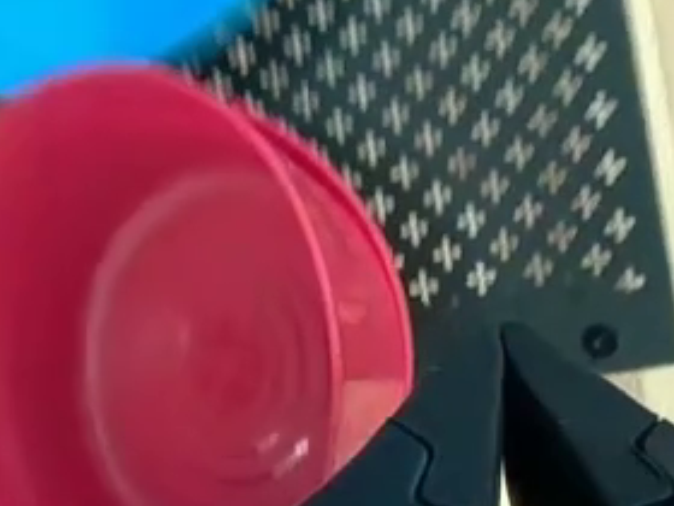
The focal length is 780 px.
- is the camera less than 0.47 m away from the point at (550, 295)
- yes
- what depth is the point at (412, 42) at
(in m) Tell me briefly.
- 0.219 m, roughly.
- Distance between the point at (412, 42) and the point at (506, 42) please
(in m) Tell me briefly.
- approx 0.026 m
- Work out how far the point at (475, 259) is from the camera's viewpoint. (in m) Tell me briefly.
- Somewhere near 0.216 m.
